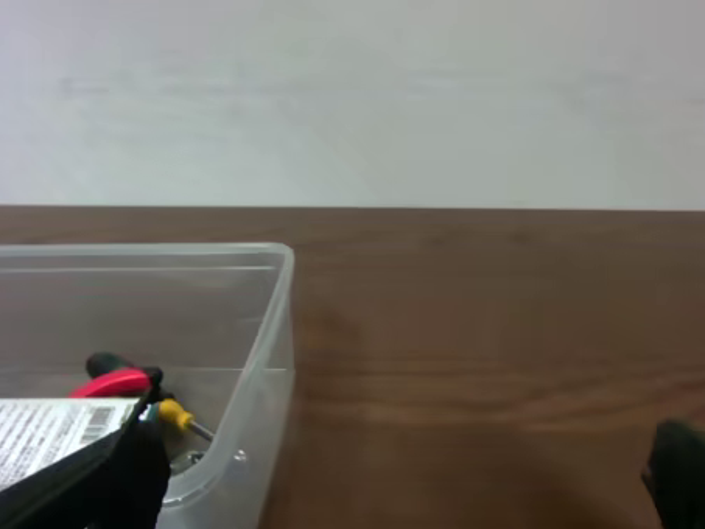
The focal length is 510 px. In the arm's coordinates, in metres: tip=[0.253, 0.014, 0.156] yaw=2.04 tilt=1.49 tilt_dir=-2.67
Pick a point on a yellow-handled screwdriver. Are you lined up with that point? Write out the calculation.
Yellow-handled screwdriver: pixel (175, 413)
Going straight down, the gripper lands: below the picture
Offset right in the picture ≈ -0.148 m
Offset up in the picture ≈ 0.165 m
Picture right, in the arm's axes = (cos(yaw), sin(yaw)) = (cos(2.04), sin(2.04)) = (-0.452, 0.892)
Picture up, in the arm's axes = (-sin(yaw), cos(yaw)) = (-0.892, -0.452)
Move = offset right × picture right + offset up × picture up = -0.148 × (-0.452, 0.892) + 0.165 × (-0.892, -0.452) = (-0.080, -0.207) m
Goal = tip + move = (0.253, 0.014) + (-0.080, -0.207) = (0.173, -0.193) m
Length of the move = √((-0.080)² + (-0.207)²) = 0.222 m
Lined up (within 0.02 m)? 0.222 ≥ 0.02, so no
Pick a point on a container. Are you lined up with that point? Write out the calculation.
Container: pixel (181, 305)
Going straight down, the gripper lands: below the picture
Offset right in the picture ≈ -0.158 m
Offset up in the picture ≈ 0.227 m
Picture right, in the arm's axes = (cos(yaw), sin(yaw)) = (cos(2.04), sin(2.04)) = (-0.452, 0.892)
Picture up, in the arm's axes = (-sin(yaw), cos(yaw)) = (-0.892, -0.452)
Move = offset right × picture right + offset up × picture up = -0.158 × (-0.452, 0.892) + 0.227 × (-0.892, -0.452) = (-0.131, -0.244) m
Goal = tip + move = (0.253, 0.014) + (-0.131, -0.244) = (0.122, -0.230) m
Length of the move = √((-0.131)² + (-0.244)²) = 0.277 m
Lined up (within 0.02 m)? 0.277 ≥ 0.02, so no
